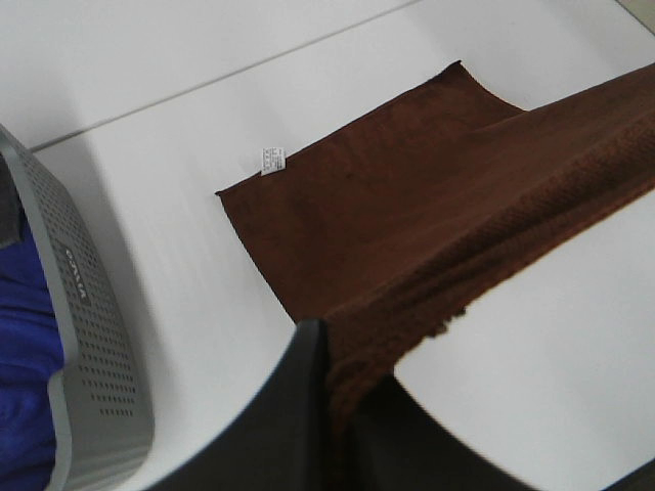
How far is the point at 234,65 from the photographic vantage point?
58.4cm

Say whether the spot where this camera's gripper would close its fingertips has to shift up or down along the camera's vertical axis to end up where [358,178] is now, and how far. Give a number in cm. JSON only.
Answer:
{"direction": "up", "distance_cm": 7.8}

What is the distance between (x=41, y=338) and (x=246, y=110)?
0.986ft

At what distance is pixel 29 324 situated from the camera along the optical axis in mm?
416

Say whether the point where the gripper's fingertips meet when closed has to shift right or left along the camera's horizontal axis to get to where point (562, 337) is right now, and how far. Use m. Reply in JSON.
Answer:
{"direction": "right", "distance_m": 0.215}

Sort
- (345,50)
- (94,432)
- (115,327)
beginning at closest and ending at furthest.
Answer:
1. (94,432)
2. (115,327)
3. (345,50)

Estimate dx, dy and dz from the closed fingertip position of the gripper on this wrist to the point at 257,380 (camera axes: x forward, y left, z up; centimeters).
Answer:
(33.5, 6.1, -10.9)

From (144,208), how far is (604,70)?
20.85 inches

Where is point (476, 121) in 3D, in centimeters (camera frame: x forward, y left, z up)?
(54.9, -16.3, 11.0)

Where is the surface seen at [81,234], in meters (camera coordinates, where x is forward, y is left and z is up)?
(0.442, 0.212, -0.010)

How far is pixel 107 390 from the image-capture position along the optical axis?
354 millimetres

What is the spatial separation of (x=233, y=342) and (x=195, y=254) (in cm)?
9.7

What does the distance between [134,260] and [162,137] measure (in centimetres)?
14.0

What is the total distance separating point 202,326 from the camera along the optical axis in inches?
18.77

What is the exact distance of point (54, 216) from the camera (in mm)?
388

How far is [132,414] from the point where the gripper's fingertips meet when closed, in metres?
0.33

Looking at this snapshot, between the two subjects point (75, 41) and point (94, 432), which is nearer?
point (94, 432)

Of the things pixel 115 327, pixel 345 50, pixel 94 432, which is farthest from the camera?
pixel 345 50

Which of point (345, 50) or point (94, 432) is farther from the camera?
point (345, 50)

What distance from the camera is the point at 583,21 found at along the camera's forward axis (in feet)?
1.98

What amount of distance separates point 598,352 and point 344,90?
36.7 cm

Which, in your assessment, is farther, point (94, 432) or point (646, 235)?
point (646, 235)

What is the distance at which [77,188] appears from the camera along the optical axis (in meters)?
0.53

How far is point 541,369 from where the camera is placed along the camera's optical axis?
45.3 centimetres

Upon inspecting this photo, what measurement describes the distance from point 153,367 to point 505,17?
1.794ft

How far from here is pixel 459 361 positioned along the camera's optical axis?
1.501 feet

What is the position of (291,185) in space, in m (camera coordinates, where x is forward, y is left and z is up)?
(0.524, 0.036, 0.039)
